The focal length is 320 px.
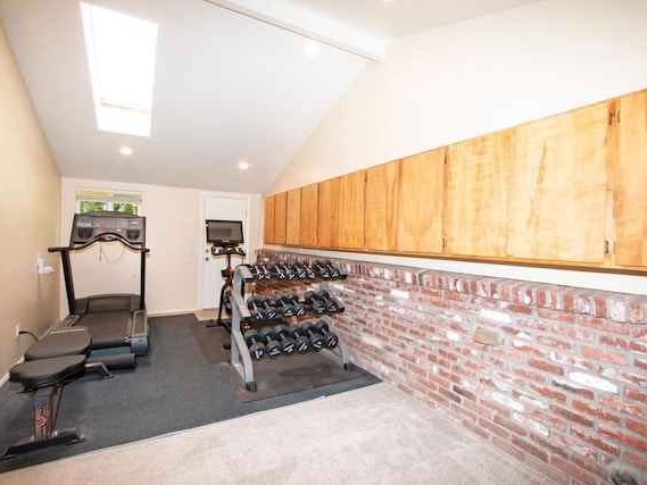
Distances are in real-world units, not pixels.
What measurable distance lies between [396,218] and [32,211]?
4.11 meters

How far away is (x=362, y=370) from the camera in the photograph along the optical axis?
3430mm

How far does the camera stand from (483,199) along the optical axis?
206 cm

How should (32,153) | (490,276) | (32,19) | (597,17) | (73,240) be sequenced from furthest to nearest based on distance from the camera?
(73,240) > (32,153) > (32,19) > (490,276) > (597,17)

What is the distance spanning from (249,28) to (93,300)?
14.4 ft

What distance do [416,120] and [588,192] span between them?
1.67 meters

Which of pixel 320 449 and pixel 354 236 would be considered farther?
pixel 354 236

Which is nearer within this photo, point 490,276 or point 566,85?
point 566,85

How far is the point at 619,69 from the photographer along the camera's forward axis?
163 cm

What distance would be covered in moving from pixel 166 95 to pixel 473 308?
3.92 meters

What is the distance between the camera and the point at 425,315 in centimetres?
272

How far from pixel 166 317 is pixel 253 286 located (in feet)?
5.32

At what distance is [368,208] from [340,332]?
1620 mm

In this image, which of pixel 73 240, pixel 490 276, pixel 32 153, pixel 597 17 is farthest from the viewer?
pixel 73 240

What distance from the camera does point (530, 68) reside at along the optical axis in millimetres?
2023

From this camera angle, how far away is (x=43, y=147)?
13.7 ft

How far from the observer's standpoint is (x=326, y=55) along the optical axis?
3435mm

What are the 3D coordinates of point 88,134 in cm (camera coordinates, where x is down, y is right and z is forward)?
(-143, -310, 427)

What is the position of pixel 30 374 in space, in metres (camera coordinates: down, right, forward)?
(0.84, -1.86, 2.06)

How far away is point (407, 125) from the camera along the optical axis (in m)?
3.01

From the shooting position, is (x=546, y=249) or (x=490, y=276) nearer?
(x=546, y=249)

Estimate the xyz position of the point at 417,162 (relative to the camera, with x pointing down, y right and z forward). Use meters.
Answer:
(-0.65, 0.77, 2.57)

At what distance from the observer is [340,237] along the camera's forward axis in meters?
3.55
